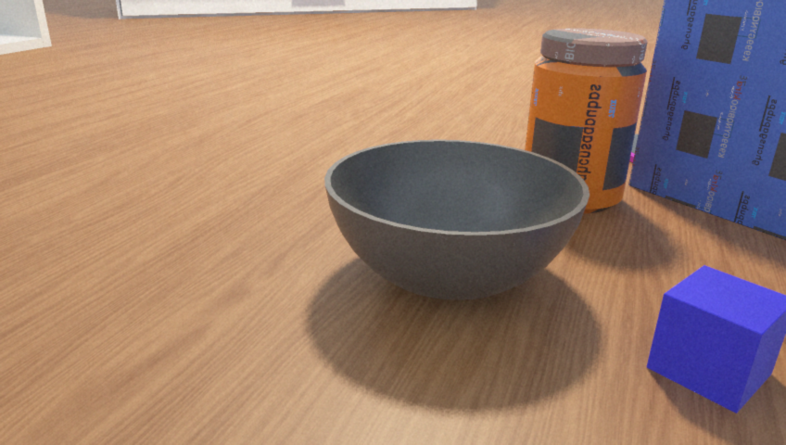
- Range to the bowl seen at <454, 203>, in cm? Reply in plain English.
- The depth at the bowl seen at <454, 203> is 38.4 cm.
- From this vantage point, how far off is the jar seen at <589, 107>, in cm? Reply in plain English.
- The range from the camera to the jar seen at <589, 107> is 38.7 cm.
- Measure the cube seen at <718, 336> to the jar seen at <589, 107>, straight line. Use cm. Reply in plain English.
- The cube seen at <718, 336> and the jar seen at <589, 107> sit about 18.7 cm from each other.
- From the camera's point of view, how much farther is point <657, 161> than the cube seen at <718, 336>, in cm? Reply in plain English.
- Seen from the camera, point <657, 161> lies further off than the cube seen at <718, 336> by about 20.7 cm.
- Let me know the depth of point <739, 58>. Use cm. Reply in plain English.
- The range from the camera to point <739, 58> is 38.7 cm.
- Work out which of point <553, 85> and point <205, 389> is closer to the camera. Reply in plain English.
- Between point <553, 85> and point <205, 389>, the one that comes first in depth is point <205, 389>.
- How far into the scene is point <544, 73>, counting from the camera, in cm? Reply in plain English.
- The photo places point <544, 73> at a depth of 39.9 cm.
